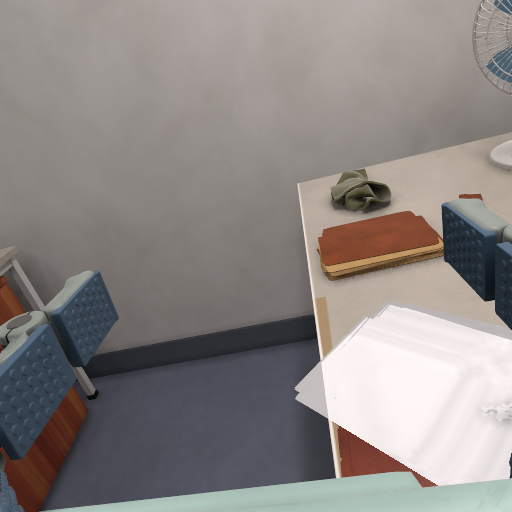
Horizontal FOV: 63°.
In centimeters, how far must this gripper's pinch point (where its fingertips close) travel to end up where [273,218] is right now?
132.9

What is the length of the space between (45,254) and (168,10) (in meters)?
0.986

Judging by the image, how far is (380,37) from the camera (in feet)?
3.952

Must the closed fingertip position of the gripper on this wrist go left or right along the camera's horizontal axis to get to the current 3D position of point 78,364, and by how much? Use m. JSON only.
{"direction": "left", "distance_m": 0.070}

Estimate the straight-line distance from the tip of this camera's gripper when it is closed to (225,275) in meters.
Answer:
1.451

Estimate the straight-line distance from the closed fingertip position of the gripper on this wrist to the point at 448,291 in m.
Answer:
0.516

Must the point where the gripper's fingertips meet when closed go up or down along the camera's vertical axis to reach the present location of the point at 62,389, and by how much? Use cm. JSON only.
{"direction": "down", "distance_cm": 4.1}

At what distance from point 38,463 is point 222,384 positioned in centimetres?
67.1

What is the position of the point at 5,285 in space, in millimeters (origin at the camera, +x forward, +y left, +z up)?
(1407, 847, -100)

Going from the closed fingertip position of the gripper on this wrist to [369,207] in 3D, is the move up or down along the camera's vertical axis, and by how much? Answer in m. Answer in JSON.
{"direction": "up", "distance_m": 0.111}

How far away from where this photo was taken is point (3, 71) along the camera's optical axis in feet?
4.246

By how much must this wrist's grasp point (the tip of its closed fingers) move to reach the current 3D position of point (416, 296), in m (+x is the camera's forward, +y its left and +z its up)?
(0.443, -0.232, -0.056)

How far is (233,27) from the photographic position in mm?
1209

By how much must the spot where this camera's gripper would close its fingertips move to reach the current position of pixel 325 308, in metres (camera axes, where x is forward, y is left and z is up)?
(0.476, -0.103, -0.078)

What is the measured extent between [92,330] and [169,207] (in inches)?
53.74

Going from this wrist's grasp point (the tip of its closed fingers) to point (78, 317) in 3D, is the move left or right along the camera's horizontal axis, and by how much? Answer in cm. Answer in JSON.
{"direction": "left", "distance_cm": 7.1}

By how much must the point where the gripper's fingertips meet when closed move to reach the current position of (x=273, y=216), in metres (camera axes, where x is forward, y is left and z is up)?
(1.317, -0.058, 0.145)

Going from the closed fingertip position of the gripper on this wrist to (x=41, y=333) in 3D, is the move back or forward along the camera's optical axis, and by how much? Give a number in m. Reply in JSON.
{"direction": "back", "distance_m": 0.036}

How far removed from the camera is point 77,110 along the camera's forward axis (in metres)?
1.341

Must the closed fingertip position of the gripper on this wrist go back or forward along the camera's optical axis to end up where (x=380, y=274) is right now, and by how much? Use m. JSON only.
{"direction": "forward", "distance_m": 0.517}
